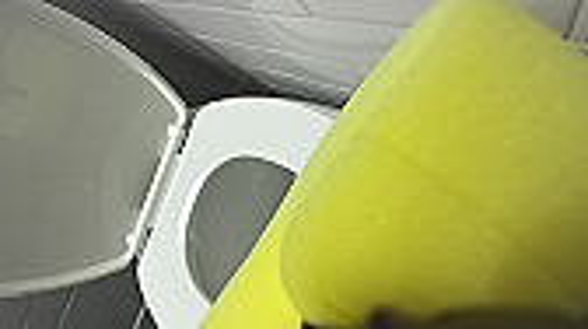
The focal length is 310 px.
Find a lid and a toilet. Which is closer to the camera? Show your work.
Lid: at (89, 110), depth ≈ 43.0 cm
Toilet: at (134, 183), depth ≈ 49.0 cm
Comparison: 43.0 < 49.0
Closer: lid
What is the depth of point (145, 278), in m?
0.481
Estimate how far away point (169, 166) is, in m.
0.496
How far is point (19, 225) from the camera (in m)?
0.405
